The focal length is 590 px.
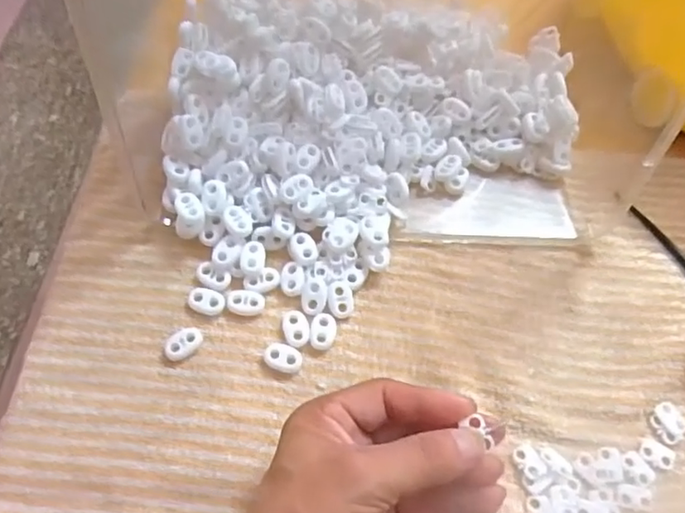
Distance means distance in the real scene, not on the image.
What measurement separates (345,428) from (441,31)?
27.4cm

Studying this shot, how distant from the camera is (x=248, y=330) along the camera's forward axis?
0.356m

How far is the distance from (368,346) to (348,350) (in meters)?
0.012

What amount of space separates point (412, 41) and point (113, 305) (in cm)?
26.2

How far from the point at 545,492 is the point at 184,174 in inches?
10.98

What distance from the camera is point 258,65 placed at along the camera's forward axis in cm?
38.5

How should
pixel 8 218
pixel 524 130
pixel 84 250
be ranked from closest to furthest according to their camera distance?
pixel 84 250
pixel 524 130
pixel 8 218

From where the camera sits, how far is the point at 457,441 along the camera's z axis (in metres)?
0.262

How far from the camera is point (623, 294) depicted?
37.9cm

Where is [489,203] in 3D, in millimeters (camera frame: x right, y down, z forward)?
(100, -36, 406)

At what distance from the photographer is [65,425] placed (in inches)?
12.78

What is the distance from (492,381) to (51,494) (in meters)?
0.251

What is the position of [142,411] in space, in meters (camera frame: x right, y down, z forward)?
(-0.113, 0.088, 0.330)

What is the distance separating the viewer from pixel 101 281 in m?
0.364

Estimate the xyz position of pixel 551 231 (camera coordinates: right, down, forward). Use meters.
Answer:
(0.135, -0.016, 0.387)

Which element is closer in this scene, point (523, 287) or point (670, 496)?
point (670, 496)

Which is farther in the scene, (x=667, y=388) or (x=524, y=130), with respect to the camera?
(x=524, y=130)

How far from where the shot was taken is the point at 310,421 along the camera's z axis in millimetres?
276

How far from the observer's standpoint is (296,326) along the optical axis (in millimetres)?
352

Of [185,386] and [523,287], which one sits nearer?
[185,386]

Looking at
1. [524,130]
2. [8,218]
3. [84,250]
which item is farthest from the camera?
[8,218]

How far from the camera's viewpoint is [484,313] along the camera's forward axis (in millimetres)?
368

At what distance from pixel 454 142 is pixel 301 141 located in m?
0.107
